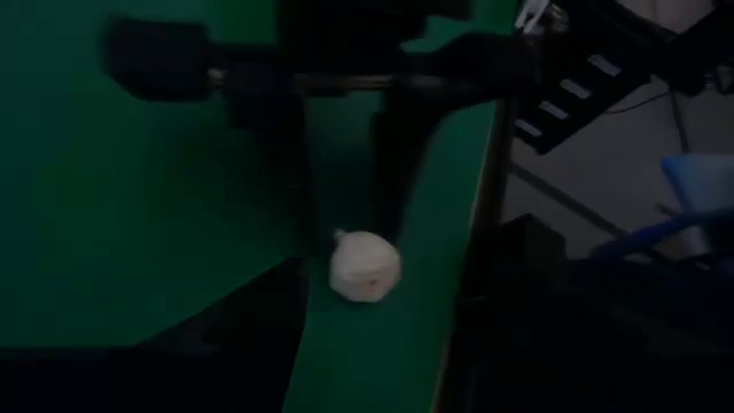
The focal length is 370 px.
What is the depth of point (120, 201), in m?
0.172
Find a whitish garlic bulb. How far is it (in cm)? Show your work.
Pixel: (365, 258)
Opposite edges: (330, 264), (399, 270)
Apparent span = √((399 - 330)² + (270 - 264)²) = 69 px
Physical span ≈ 3.5 cm
Distance from the camera = focal length × physical span / apparent span = 370 × 3.5 / 69 = 18.8 cm
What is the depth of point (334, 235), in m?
0.205
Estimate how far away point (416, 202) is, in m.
0.238
